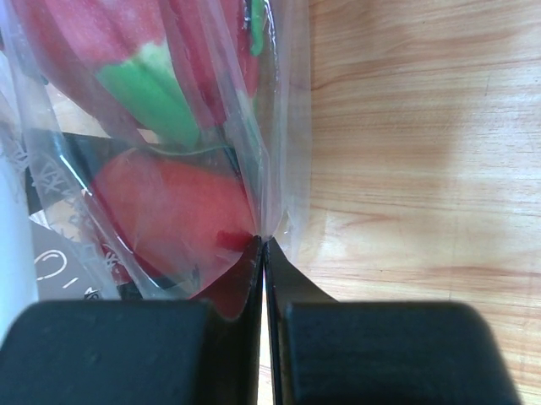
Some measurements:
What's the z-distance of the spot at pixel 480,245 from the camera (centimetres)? 14
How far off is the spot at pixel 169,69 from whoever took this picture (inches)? 6
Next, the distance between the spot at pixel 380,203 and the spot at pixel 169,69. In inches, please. 5
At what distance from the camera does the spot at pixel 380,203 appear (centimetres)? 15
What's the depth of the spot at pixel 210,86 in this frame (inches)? 6
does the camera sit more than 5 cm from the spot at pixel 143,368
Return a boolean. false
